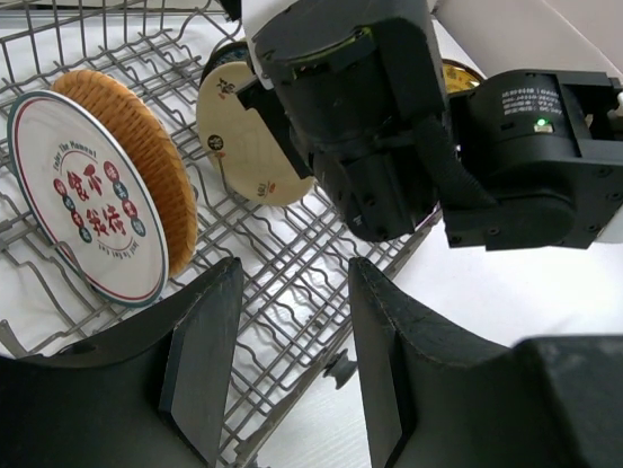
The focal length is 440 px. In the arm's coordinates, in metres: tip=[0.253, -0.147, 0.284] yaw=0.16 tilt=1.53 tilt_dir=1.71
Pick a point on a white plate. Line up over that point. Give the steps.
White plate: at (86, 193)
Where the gripper would land: (196, 426)
Error right in the picture ≈ -0.115 m
Error up in the picture ≈ 0.139 m
Picture right, in the arm's axes = (cos(yaw), sin(yaw)) = (cos(0.16), sin(0.16)) = (0.987, 0.159)
Picture up, in the arm's axes = (-sin(yaw), cos(yaw)) = (-0.159, 0.987)
Move = error right * picture right + error up * picture up = -0.115 * (0.987, 0.159) + 0.139 * (-0.159, 0.987) = (-0.136, 0.119) m
New position = tip + move = (0.253, -0.147) + (-0.136, 0.119) = (0.117, -0.028) m
Distance to move = sqrt((-0.136)^2 + 0.119^2) = 0.181 m
Lined up to begin with (within 0.02 m)? 0.181 >= 0.02, so no
